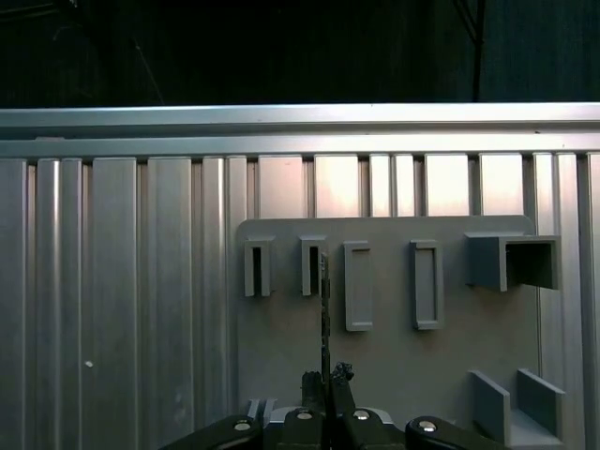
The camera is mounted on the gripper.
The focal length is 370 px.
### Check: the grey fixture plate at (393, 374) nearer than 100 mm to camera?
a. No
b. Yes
a

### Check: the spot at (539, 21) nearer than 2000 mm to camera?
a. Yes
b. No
a

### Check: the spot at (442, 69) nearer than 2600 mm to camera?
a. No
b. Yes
b

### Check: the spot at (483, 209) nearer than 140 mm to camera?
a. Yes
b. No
b

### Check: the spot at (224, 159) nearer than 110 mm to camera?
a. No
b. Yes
a

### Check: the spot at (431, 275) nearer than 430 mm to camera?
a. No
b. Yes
b

